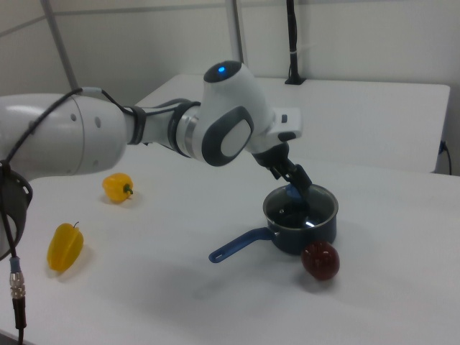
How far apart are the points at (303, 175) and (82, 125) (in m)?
0.463
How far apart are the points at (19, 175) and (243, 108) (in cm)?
37.6
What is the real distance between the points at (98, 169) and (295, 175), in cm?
40.6
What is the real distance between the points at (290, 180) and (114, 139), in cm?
42.7
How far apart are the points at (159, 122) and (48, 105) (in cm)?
26.1
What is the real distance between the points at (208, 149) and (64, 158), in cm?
24.5
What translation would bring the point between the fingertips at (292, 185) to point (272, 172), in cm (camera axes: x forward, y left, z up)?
1.2, 4.2, 2.7
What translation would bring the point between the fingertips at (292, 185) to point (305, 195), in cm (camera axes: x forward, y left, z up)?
-4.6, -2.1, -2.2
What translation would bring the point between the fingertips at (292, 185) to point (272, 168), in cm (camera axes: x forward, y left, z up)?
0.6, 4.4, 3.7
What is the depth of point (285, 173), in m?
0.902
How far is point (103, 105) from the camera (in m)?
0.592
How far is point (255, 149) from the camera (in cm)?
83.2
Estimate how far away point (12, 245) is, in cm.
50.6
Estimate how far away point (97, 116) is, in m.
0.571
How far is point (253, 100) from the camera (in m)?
0.756
